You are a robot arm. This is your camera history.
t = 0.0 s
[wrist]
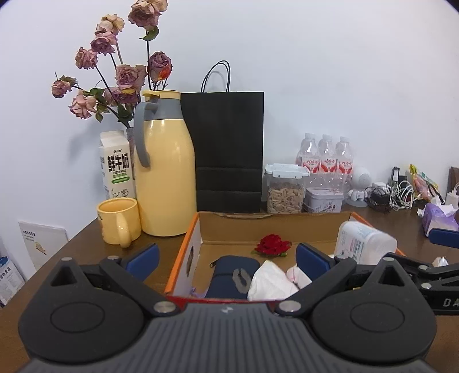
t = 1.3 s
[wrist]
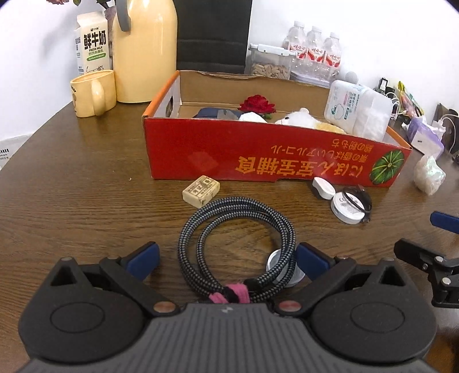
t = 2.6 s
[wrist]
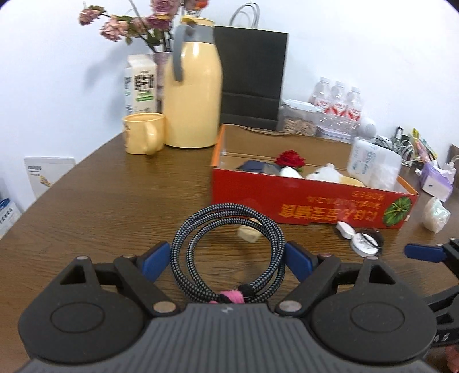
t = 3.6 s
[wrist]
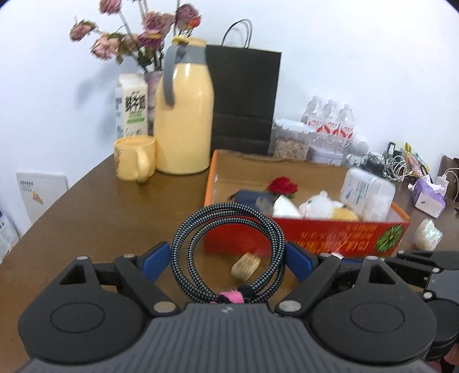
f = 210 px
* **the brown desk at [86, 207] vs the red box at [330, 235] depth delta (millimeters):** 74
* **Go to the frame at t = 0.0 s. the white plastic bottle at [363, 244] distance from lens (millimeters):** 212
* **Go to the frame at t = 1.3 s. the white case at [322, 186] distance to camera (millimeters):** 210
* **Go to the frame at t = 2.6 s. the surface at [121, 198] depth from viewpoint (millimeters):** 293
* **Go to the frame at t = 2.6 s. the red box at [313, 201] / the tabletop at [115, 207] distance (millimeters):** 265
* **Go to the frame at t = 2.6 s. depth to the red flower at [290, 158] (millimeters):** 404
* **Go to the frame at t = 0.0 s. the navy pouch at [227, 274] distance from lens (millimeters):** 274
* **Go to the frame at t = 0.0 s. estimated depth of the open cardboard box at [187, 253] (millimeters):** 292
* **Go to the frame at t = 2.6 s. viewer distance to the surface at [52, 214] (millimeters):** 236
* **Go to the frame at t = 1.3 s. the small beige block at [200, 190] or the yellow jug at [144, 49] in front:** small beige block
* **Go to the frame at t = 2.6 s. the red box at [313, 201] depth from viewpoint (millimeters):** 249
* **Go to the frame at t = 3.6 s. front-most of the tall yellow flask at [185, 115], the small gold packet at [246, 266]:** small gold packet
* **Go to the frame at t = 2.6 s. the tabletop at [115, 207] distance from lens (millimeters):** 273
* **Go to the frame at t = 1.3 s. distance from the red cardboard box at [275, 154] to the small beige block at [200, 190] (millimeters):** 78
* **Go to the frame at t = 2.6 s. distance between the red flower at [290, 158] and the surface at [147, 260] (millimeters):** 354
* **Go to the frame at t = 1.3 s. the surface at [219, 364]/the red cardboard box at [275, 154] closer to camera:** surface at [219, 364]
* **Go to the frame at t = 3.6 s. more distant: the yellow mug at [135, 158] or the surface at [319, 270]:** yellow mug at [135, 158]
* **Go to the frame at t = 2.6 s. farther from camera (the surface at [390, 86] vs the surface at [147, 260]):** surface at [390, 86]
